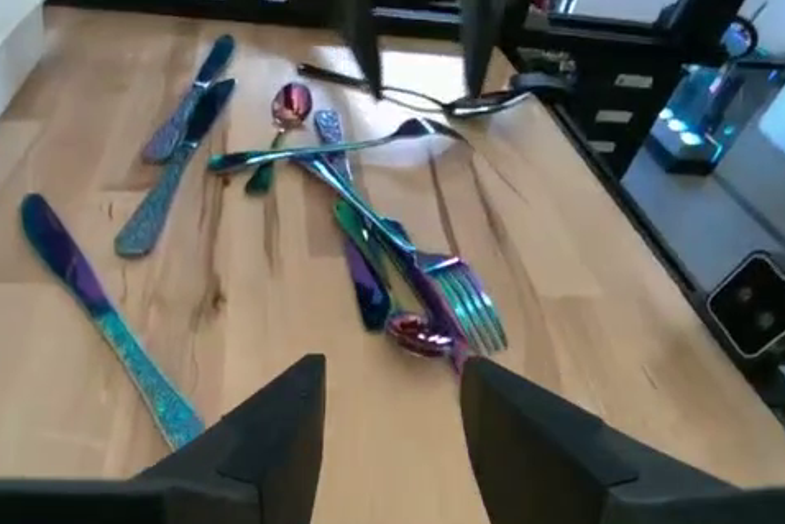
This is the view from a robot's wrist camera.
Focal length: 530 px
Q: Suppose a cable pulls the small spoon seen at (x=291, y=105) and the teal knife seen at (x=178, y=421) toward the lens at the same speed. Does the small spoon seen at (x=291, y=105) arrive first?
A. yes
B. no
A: B.
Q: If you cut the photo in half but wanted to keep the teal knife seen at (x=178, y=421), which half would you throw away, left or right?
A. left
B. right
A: B.
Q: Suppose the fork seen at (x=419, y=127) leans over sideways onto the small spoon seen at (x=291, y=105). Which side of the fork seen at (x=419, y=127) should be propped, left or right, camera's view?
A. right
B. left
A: B.
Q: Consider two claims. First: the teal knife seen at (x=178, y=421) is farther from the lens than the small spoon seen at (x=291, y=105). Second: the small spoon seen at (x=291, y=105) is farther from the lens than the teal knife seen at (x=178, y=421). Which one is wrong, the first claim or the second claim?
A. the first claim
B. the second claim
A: A.
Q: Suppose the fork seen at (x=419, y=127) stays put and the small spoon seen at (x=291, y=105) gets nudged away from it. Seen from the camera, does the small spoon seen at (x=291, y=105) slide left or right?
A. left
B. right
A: A.
